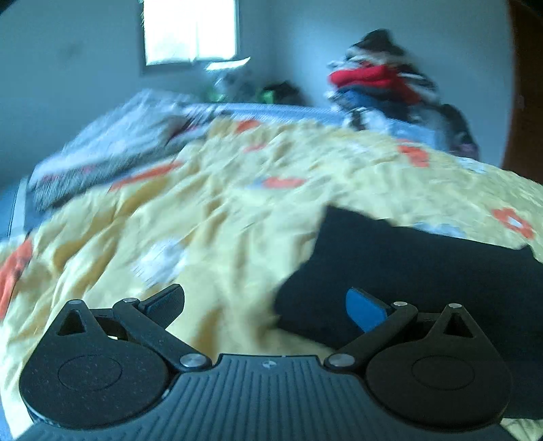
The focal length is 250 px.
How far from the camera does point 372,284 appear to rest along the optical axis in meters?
0.21

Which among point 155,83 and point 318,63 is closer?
point 155,83

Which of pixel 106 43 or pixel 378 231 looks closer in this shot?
pixel 378 231

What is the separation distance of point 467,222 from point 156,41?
217.7cm

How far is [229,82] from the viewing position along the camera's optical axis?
1.82 m

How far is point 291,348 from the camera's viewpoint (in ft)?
0.56

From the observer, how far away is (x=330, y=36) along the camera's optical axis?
6.289 ft

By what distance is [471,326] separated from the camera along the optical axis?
2.49 inches

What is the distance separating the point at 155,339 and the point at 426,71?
255.2 centimetres

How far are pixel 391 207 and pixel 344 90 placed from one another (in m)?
1.70

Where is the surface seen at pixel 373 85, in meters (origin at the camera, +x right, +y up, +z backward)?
(0.712, 0.982, -1.430)

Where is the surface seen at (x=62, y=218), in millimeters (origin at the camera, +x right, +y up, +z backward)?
(-373, 18, -340)

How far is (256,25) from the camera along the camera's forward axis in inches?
79.58

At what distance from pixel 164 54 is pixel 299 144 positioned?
1.76m

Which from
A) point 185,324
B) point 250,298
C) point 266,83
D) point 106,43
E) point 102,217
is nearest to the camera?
point 185,324

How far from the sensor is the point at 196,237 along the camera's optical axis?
11.03 inches

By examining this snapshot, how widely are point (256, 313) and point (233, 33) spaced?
2624 mm

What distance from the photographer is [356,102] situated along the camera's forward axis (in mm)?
1516

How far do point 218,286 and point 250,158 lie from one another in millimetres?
323

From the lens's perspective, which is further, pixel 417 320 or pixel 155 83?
pixel 155 83

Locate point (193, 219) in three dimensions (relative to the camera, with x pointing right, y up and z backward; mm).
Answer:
(-98, 11, -313)

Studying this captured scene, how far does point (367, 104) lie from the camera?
147.7 centimetres

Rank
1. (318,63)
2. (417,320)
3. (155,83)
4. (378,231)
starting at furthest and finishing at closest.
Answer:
(318,63) > (155,83) > (378,231) > (417,320)
